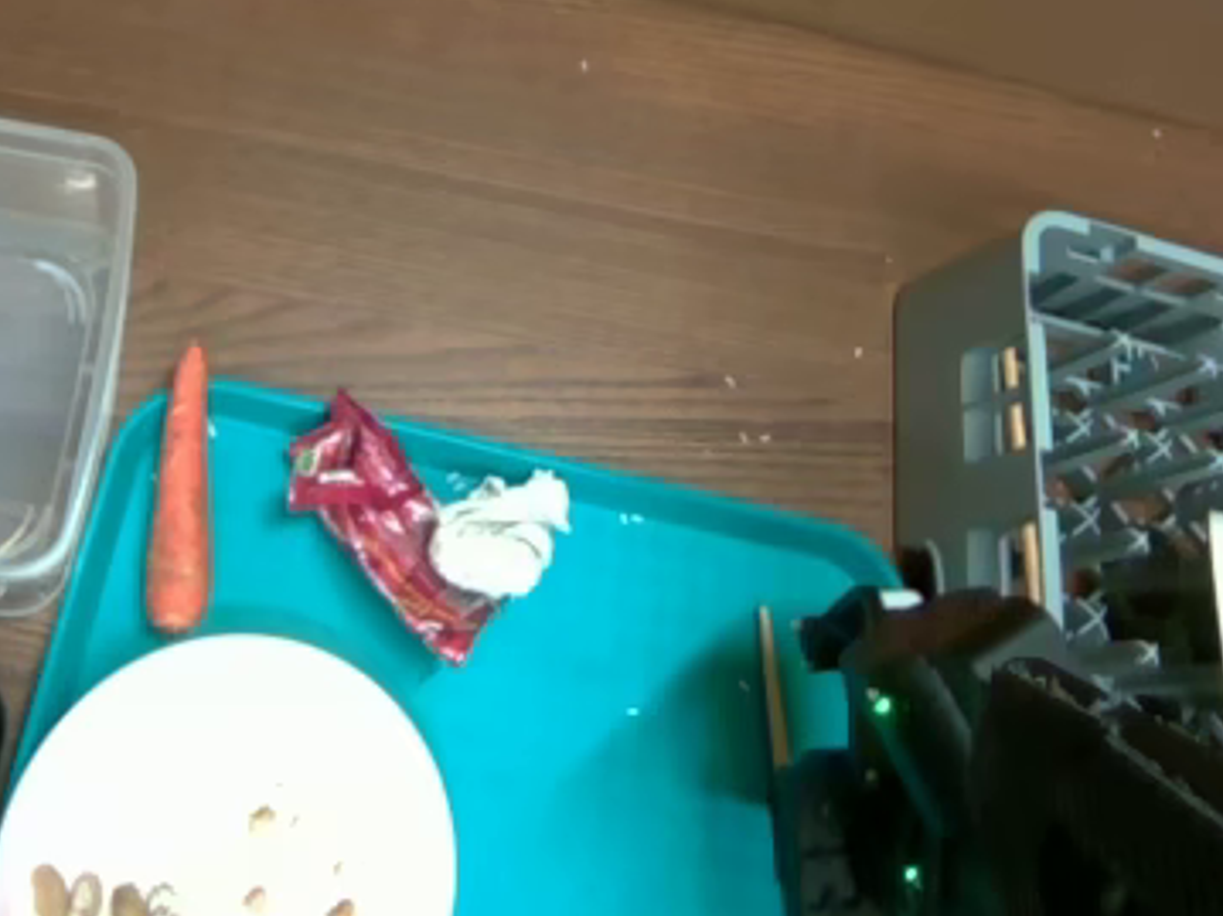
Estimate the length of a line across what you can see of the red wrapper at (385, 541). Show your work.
True size ≈ 4.4 cm
Edge pixels: (362, 565), (429, 498)
Size in pixels = √((429 − 362)² + (565 − 498)²) = 95 px
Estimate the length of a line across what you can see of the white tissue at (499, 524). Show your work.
True size ≈ 5.8 cm
Edge pixels: (499, 478), (499, 597)
Size in pixels = 597 − 478 = 119 px
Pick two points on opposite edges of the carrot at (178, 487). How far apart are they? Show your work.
True size ≈ 12.0 cm
Edge pixels: (178, 362), (178, 631)
Size in pixels = 631 − 362 = 269 px
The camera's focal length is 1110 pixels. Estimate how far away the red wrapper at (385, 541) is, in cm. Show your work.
Depth = focal length × true size ÷ size in pixels = 1110 × 4.4 ÷ 95 = 51.4 cm
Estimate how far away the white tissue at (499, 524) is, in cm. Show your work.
Depth = focal length × true size ÷ size in pixels = 1110 × 5.8 ÷ 119 = 54.1 cm
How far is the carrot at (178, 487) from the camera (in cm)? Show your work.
Depth = focal length × true size ÷ size in pixels = 1110 × 12.0 ÷ 269 = 49.5 cm
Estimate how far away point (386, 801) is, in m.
0.479
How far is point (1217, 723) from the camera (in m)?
0.527
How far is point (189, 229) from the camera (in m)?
0.571
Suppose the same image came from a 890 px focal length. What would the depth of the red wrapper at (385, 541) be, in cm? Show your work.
Depth = focal length × true size ÷ size in pixels = 890 × 4.4 ÷ 95 = 41.2 cm
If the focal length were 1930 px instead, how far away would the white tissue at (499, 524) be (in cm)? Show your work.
Depth = focal length × true size ÷ size in pixels = 1930 × 5.8 ÷ 119 = 94.1 cm
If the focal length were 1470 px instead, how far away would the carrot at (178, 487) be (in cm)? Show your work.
Depth = focal length × true size ÷ size in pixels = 1470 × 12.0 ÷ 269 = 65.6 cm
